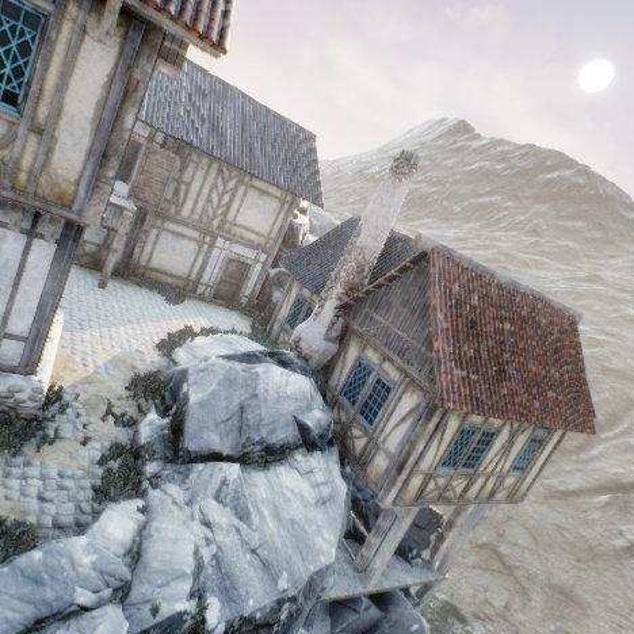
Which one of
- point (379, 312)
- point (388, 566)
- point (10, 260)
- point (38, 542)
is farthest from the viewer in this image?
point (388, 566)

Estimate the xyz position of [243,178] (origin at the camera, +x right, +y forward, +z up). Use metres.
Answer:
(-3.09, 17.71, 5.79)

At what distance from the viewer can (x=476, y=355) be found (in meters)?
10.6

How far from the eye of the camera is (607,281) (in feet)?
231

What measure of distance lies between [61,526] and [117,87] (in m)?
6.30

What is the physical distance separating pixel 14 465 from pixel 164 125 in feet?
40.7

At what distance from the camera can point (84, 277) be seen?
1539 centimetres

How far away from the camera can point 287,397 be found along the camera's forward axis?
35.9ft

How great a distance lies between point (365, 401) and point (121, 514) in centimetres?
668

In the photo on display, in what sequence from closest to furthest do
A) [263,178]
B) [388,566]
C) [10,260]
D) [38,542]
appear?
[38,542] → [10,260] → [388,566] → [263,178]

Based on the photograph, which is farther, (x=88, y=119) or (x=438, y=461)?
(x=438, y=461)

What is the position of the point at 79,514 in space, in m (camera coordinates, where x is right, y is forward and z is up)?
(-3.64, 6.60, -3.00)

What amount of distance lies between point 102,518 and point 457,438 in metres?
7.90

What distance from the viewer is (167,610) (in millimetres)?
5502

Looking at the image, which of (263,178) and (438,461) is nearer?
(438,461)

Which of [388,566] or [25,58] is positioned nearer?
[25,58]

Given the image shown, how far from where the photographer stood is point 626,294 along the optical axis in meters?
66.1

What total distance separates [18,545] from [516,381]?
10.9m

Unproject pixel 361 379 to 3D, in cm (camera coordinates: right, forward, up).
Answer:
(119, 1202, -171)

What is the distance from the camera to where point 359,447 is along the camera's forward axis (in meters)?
11.5

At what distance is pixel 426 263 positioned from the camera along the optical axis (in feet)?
35.7

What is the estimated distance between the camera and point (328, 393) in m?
13.0

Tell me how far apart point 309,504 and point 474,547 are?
69.1ft
